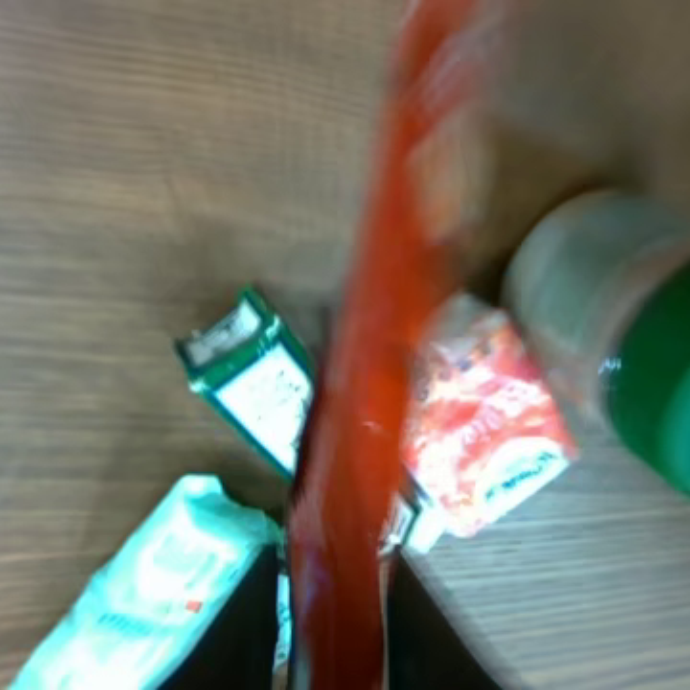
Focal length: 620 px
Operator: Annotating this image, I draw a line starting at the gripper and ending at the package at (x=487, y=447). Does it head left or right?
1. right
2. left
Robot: 1. right
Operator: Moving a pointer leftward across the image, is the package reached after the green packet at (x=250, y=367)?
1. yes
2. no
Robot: 2. no
